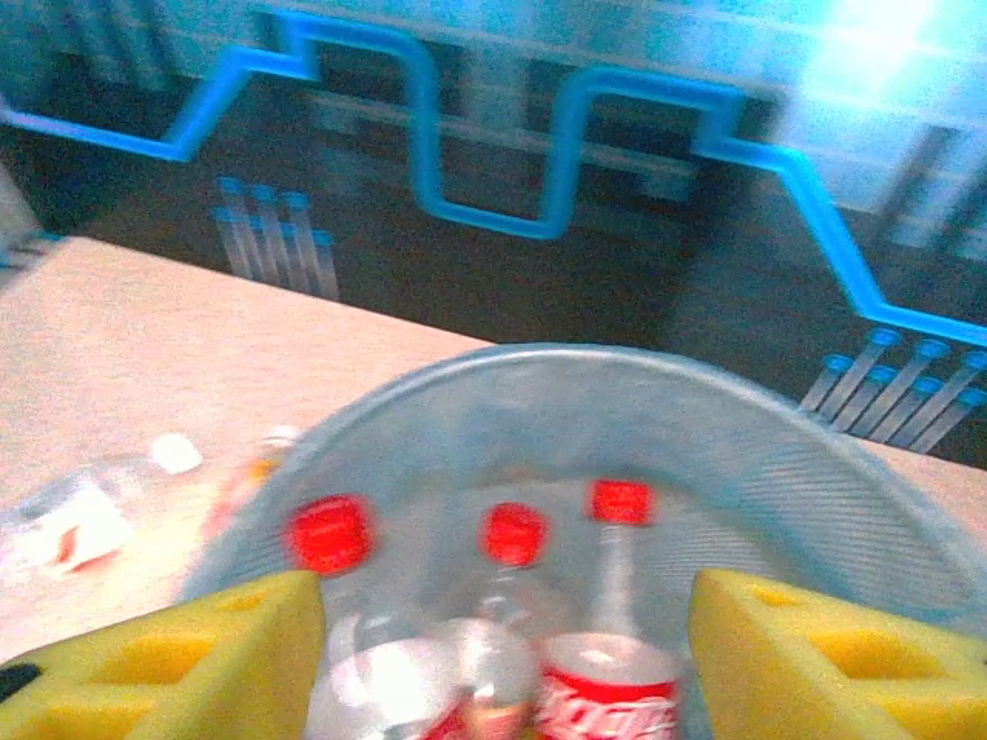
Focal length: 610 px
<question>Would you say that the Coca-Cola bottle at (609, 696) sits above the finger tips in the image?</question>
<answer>No.</answer>
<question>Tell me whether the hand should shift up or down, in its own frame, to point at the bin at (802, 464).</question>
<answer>down</answer>
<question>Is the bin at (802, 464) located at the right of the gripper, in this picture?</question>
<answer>Yes.</answer>
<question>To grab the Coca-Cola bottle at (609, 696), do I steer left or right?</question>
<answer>right</answer>
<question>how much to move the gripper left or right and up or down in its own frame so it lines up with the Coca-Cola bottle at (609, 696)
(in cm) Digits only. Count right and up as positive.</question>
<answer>(4.5, -15.6)</answer>
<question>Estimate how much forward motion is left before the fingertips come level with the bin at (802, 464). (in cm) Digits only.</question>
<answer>13.3</answer>
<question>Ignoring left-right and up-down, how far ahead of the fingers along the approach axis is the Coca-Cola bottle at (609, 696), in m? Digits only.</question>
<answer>0.096</answer>
